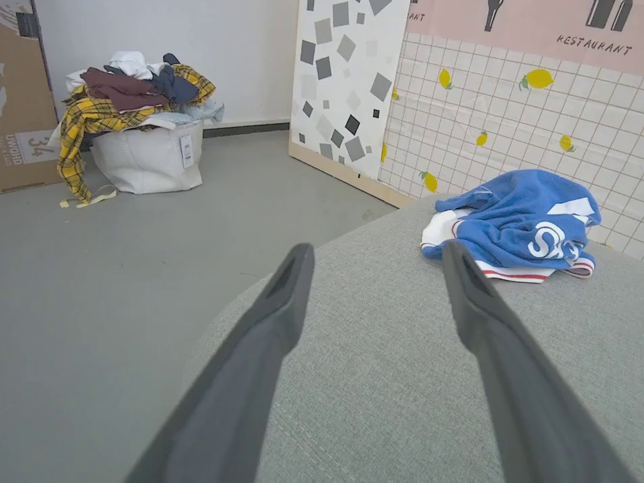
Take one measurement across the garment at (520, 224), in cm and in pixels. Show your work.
Physical size ~ 18.1 cm
Opposite edges: (435, 213), (587, 233)
Size in pixels = sqrt((587 - 435)**2 + (233 - 213)**2) = 153 px
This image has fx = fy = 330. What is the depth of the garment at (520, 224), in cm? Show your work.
Depth = focal length * physical size / size in pixels = 330 * 18.1 / 153 = 39.0 cm
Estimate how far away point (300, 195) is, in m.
1.331
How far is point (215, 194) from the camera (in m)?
1.248
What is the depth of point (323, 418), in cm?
22.8
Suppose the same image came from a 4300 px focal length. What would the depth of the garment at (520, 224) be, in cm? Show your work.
Depth = focal length * physical size / size in pixels = 4300 * 18.1 / 153 = 508.7 cm
